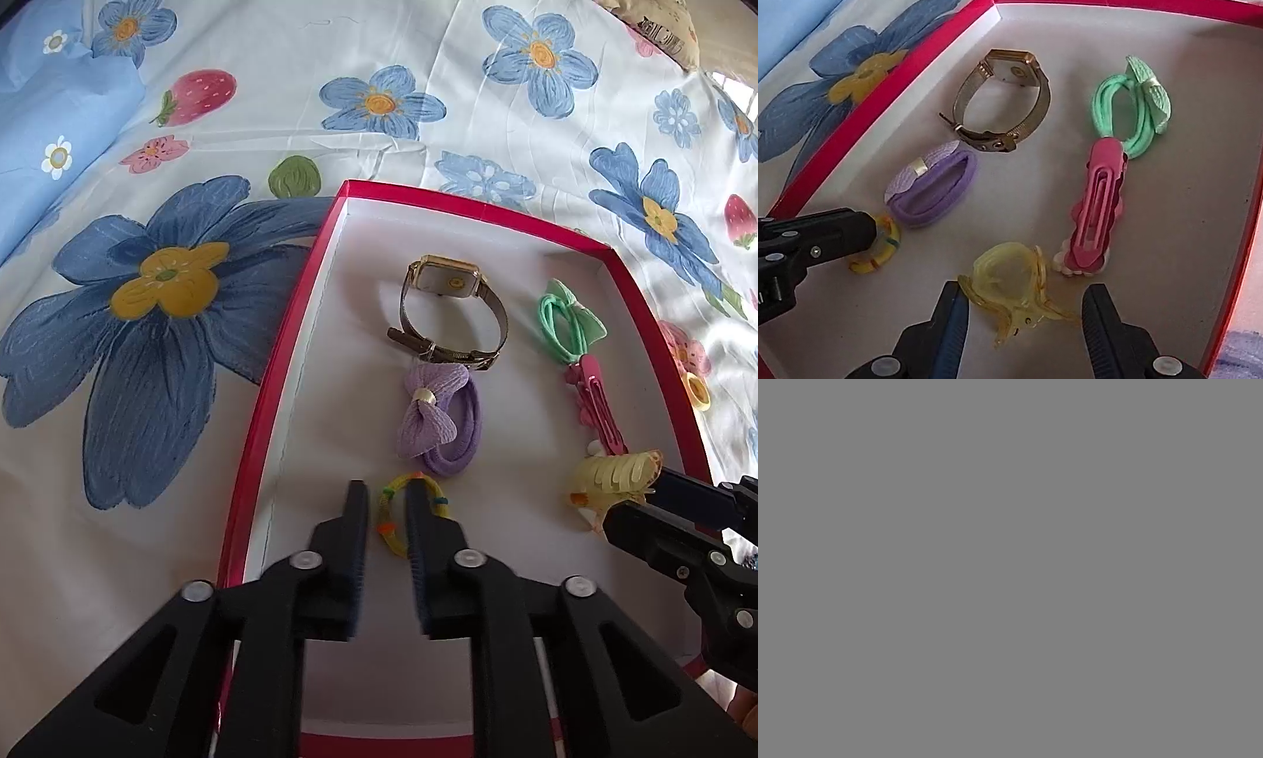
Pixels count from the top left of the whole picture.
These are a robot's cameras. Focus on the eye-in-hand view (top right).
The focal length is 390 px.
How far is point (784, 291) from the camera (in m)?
0.111
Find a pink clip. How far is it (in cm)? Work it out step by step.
Position in the image: (1094, 211)
Edge pixels: (1078, 202), (1120, 215)
Size in the image = √((1120 - 1078)² + (215 - 202)²) = 44 px
Physical size ≈ 1.7 cm
Depth = focal length × physical size / size in the image = 390 × 1.7 / 44 = 15.1 cm
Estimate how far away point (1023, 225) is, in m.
0.166
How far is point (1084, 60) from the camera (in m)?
0.220
